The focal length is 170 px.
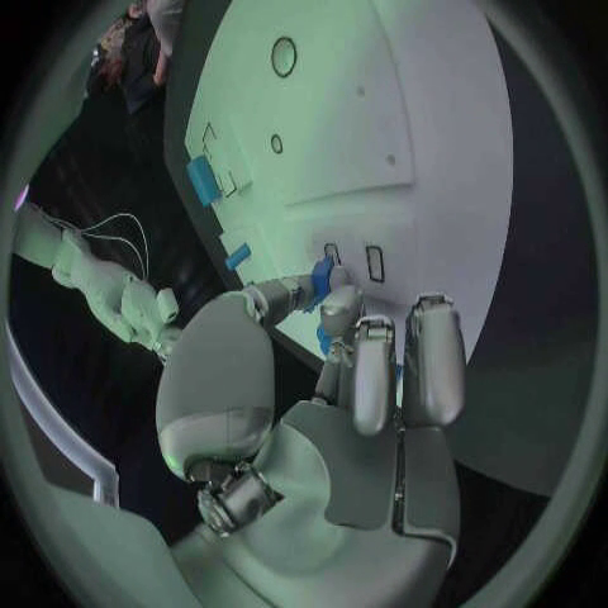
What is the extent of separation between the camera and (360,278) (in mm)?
130

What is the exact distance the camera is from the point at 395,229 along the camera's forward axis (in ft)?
0.299

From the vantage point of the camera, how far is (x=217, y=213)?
0.270 m

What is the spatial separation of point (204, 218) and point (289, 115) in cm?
36.3

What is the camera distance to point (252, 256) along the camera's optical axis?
9.68 inches

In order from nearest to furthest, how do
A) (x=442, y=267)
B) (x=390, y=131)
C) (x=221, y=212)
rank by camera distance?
(x=390, y=131), (x=442, y=267), (x=221, y=212)

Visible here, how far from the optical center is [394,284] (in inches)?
4.39

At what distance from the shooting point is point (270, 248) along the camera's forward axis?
0.207m

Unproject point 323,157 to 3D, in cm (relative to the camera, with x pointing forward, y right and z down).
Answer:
(9.2, 1.1, -7.3)

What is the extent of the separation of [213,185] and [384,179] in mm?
226

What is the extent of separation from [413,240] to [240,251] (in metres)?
0.203

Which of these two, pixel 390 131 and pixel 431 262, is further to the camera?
pixel 431 262

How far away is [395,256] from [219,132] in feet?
0.587

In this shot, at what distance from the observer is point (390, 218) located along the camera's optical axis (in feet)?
0.293

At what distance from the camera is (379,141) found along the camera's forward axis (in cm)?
6.7

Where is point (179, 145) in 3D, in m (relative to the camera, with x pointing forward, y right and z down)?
(0.237, -0.260, -0.262)

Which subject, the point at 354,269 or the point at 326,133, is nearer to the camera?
the point at 326,133

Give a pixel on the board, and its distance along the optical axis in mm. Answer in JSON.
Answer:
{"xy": [405, 141], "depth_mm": 59}
